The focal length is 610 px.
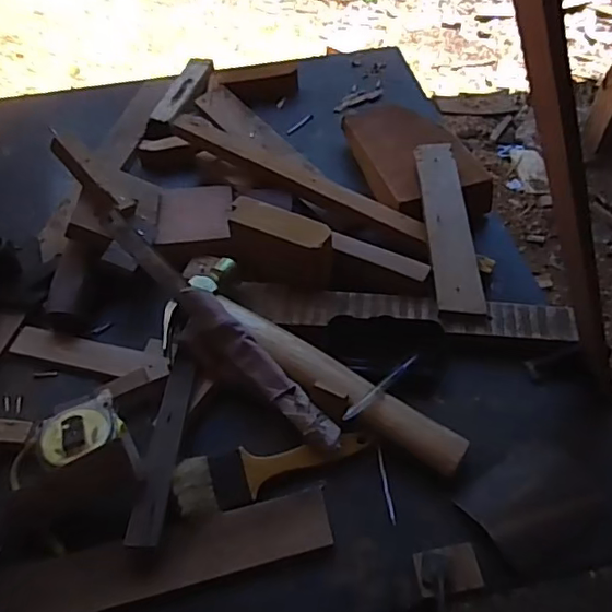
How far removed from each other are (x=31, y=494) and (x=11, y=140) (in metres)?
0.540

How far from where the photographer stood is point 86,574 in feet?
1.493

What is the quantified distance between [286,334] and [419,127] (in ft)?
1.117

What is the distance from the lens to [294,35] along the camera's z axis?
237.7 cm

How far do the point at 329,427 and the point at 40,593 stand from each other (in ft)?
0.818

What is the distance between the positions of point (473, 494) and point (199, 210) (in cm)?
41.2

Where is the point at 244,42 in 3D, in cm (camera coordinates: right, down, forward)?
(-23.1, -98.7, 228.4)

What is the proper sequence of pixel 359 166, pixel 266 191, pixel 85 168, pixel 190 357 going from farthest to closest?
pixel 359 166
pixel 266 191
pixel 85 168
pixel 190 357

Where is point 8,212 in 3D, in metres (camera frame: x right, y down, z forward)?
(-0.373, -0.117, 0.766)

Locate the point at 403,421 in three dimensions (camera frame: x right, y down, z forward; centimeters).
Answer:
(8.1, 9.6, 50.8)

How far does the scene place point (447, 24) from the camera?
8.288 ft

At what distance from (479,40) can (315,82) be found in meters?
1.885

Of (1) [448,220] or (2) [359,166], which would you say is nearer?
(1) [448,220]

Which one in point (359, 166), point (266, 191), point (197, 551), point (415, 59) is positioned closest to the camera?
point (197, 551)

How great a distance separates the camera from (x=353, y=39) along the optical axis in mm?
2397

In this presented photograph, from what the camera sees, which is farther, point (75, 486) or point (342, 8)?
point (342, 8)

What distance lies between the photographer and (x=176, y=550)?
1.508 ft

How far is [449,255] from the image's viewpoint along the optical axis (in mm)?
607

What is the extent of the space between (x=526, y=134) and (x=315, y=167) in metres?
1.450

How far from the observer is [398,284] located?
23.73 inches

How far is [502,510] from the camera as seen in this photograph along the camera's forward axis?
47.3 cm

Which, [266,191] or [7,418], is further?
[266,191]

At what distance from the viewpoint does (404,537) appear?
0.474 metres
